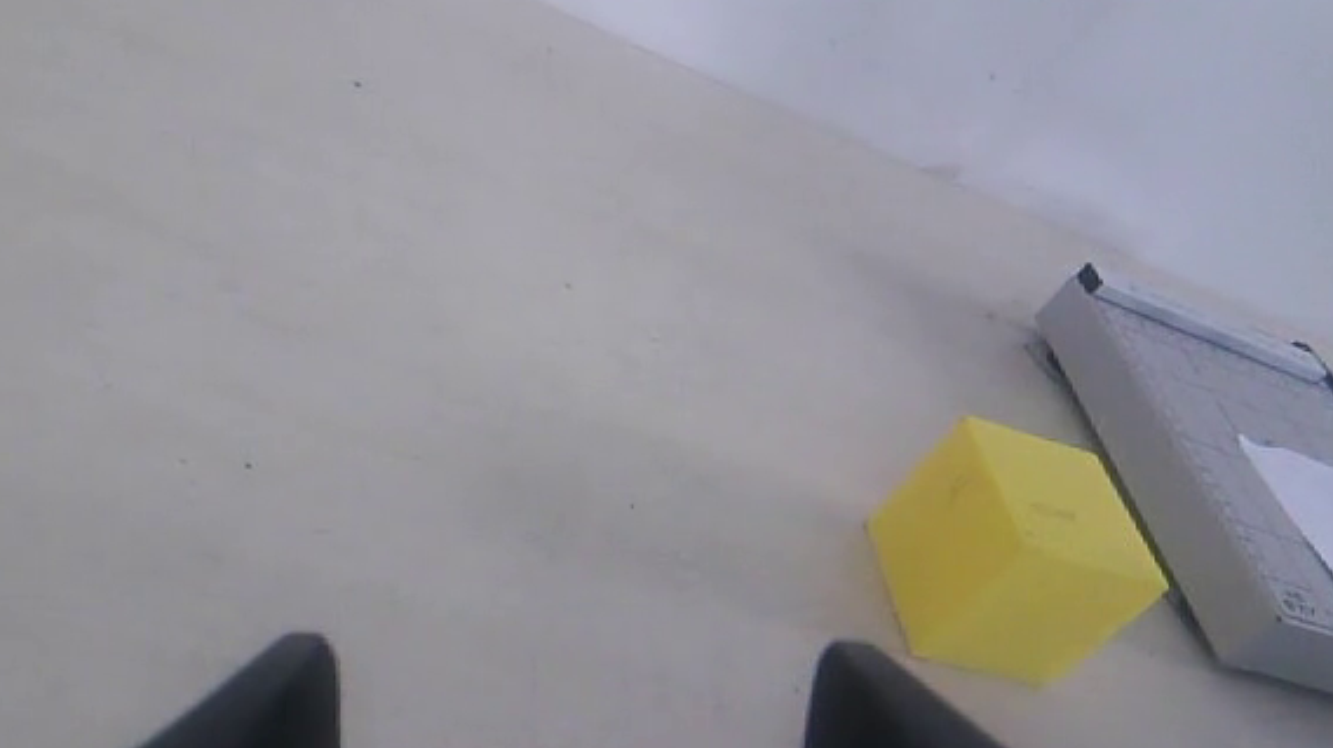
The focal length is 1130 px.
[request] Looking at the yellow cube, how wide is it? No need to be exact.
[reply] 85 mm.
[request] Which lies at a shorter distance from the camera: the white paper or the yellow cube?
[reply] The yellow cube.
